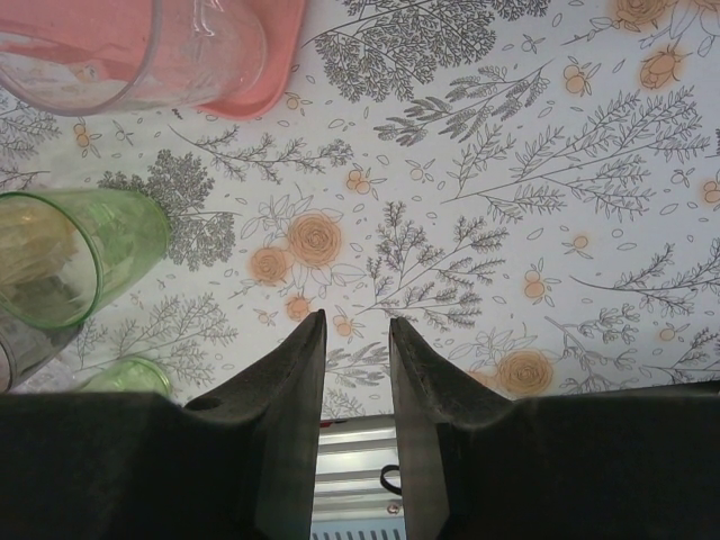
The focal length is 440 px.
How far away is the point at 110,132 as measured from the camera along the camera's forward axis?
31.7cm

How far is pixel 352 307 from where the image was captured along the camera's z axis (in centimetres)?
32.9

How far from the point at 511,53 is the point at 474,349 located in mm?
197

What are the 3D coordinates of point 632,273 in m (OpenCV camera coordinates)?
(0.178, 0.004, 0.289)

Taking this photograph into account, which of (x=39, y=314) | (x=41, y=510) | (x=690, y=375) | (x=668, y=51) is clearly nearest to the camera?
(x=41, y=510)

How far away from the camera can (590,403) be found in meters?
0.035

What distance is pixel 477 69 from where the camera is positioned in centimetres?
26.7

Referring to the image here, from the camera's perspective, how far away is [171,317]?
1.172 ft

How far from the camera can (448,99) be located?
0.902ft

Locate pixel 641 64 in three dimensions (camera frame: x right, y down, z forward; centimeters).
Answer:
(16.1, -11.7, 25.3)

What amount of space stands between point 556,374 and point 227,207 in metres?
0.267

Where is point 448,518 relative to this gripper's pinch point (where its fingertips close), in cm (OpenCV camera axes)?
(1.4, 1.6, -8.8)

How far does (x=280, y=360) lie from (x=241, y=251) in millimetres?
241

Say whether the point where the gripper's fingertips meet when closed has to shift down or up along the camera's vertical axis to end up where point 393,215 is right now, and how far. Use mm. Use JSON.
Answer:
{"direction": "up", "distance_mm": 55}

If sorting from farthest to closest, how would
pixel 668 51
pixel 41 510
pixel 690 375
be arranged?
pixel 690 375
pixel 668 51
pixel 41 510

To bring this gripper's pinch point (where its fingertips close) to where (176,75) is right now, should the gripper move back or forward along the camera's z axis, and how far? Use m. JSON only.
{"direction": "forward", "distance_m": 0.032}

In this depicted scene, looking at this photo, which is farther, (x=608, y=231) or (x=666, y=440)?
(x=608, y=231)

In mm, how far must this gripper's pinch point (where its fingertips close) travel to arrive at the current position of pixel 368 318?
181

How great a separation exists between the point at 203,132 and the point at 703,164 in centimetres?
32.0

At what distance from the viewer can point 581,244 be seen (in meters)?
0.289

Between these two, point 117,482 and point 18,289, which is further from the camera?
point 18,289

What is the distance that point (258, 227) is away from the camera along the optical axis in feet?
1.054

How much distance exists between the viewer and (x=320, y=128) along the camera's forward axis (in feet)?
0.961

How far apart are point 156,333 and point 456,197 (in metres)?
0.263

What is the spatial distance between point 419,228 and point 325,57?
0.411ft

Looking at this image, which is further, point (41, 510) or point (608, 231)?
point (608, 231)

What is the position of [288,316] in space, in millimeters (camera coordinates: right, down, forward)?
(-56, 37, 340)
